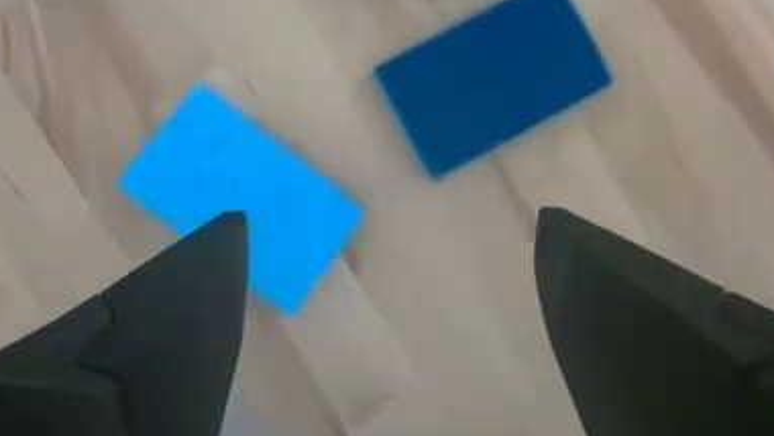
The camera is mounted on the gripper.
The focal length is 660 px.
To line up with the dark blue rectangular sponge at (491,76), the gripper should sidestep right.
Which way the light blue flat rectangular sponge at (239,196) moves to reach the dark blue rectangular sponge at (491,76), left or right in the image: right.
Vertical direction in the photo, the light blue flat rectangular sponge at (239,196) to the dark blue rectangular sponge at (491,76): up.
